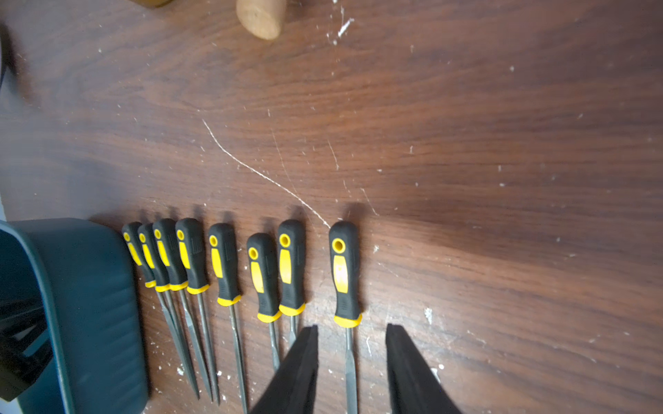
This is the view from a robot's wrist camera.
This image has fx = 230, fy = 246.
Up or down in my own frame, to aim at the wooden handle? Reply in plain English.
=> Up, in the camera frame.
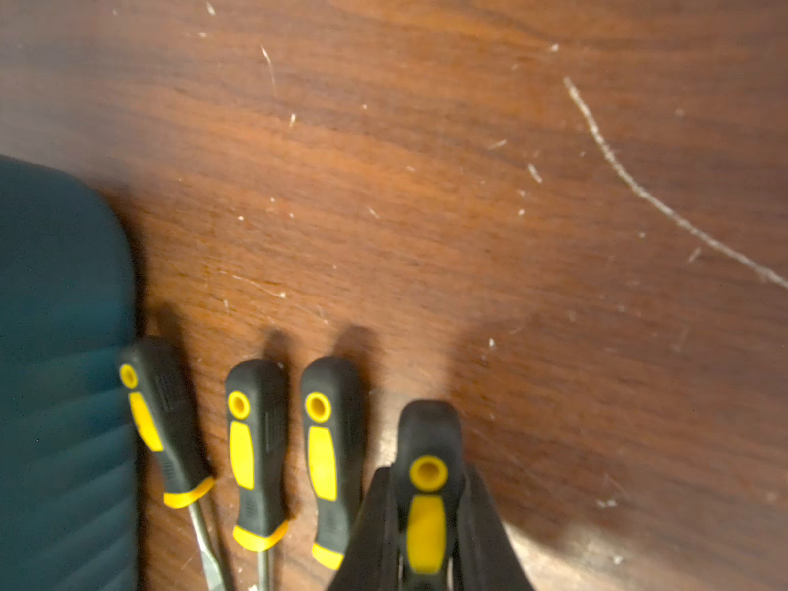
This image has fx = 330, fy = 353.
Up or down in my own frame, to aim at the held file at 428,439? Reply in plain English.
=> Up, in the camera frame.
